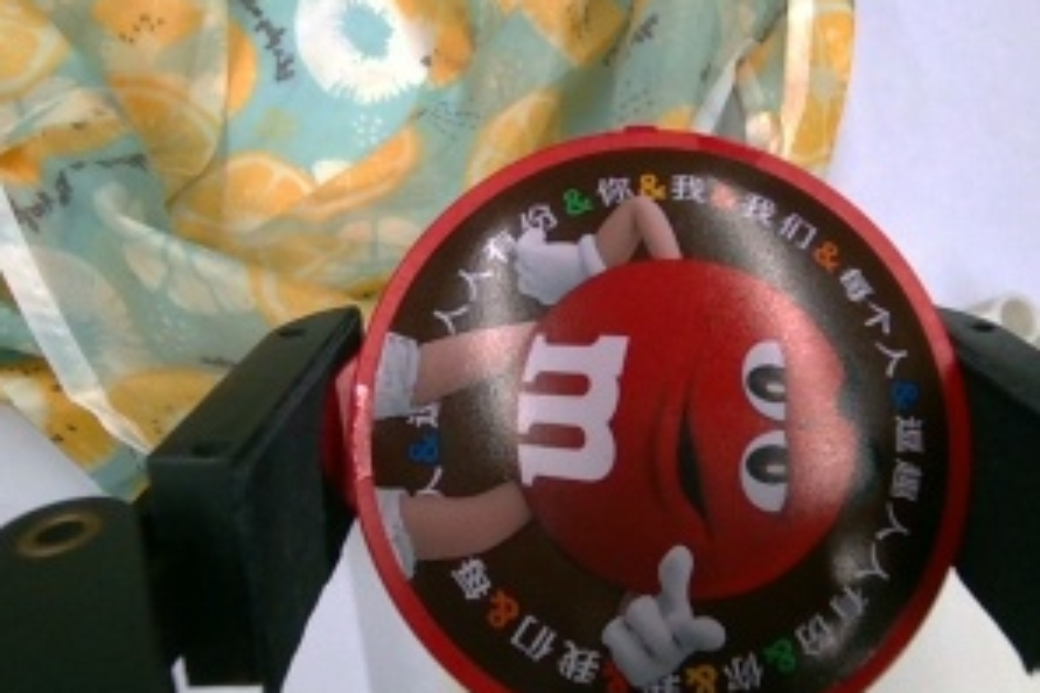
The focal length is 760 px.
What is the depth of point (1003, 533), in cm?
7.5
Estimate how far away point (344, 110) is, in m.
0.24
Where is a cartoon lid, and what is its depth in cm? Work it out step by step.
Position in the image: (660, 421)
Opposite edges: (355, 421), (964, 421)
Apparent size = 964 - 355 = 609 px
True size ≈ 6.3 cm
Depth = focal length * true size / apparent size = 760 * 6.3 / 609 = 7.9 cm
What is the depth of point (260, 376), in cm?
8.0
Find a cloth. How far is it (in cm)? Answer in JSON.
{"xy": [204, 71], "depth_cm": 22.3}
